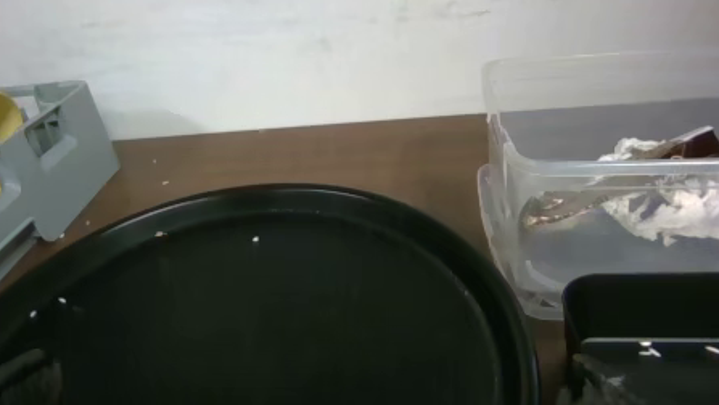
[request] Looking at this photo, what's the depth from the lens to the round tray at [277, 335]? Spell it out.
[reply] thirty-three centimetres
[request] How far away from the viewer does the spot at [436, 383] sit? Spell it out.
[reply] twenty-nine centimetres
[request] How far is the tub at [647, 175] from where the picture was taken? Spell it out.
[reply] twenty-eight centimetres
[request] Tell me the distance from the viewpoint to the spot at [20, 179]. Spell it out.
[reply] forty-one centimetres
